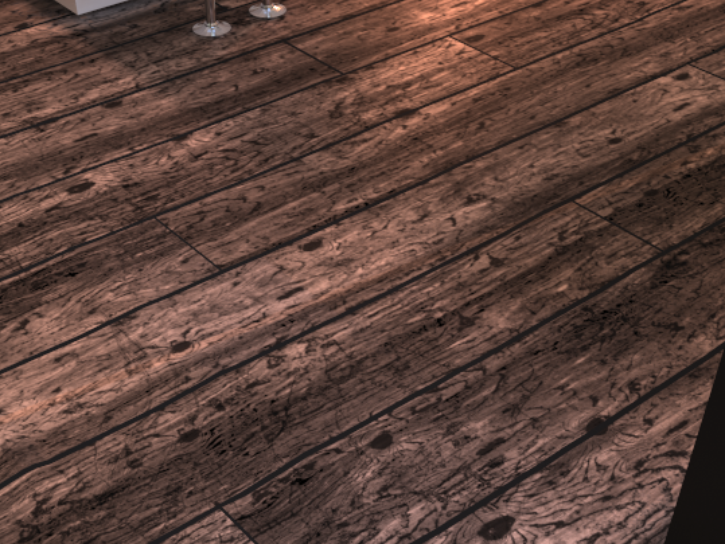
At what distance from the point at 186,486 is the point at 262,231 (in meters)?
0.58

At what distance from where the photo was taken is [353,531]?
1541mm

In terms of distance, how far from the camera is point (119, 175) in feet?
7.17

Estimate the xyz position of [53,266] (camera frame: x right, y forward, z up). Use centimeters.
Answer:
(-51, 196, 1)

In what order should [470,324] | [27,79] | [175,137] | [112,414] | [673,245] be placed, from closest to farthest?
[112,414] → [470,324] → [673,245] → [175,137] → [27,79]

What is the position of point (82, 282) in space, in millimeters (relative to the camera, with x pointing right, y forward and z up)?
(-454, 1929, -17)

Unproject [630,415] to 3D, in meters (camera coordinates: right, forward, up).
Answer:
(0.38, 1.71, -0.20)

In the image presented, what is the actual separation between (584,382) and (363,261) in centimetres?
43

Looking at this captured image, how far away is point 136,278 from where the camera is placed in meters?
1.94

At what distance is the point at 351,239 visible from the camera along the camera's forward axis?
2.03m

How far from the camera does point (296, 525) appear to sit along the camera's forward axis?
60.8 inches

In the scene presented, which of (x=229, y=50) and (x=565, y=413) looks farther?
(x=229, y=50)

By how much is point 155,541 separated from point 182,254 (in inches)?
23.7

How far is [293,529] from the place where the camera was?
1.54 meters

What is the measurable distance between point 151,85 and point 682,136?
42.5 inches

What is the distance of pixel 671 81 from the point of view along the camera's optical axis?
2501 millimetres

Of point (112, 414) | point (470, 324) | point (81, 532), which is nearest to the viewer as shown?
point (81, 532)

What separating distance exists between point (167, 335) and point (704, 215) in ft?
3.15

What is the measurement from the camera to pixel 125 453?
164 cm

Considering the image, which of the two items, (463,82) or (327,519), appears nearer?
(327,519)

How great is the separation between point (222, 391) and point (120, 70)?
40.8 inches

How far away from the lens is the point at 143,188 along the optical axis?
215 centimetres
